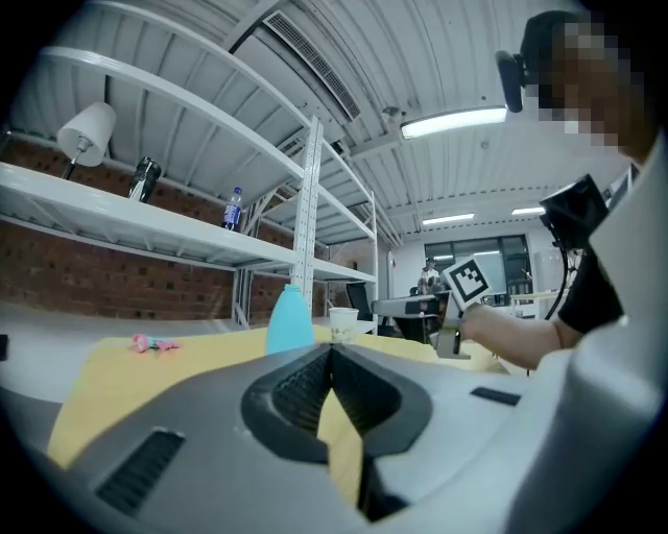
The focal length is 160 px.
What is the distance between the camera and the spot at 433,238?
447.3 cm

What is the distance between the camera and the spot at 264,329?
46.7 cm

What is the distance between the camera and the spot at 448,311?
19.1 cm

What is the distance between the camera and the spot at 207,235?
34.7 cm

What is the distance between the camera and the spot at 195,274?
77.6 cm

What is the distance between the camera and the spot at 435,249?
456.2 cm

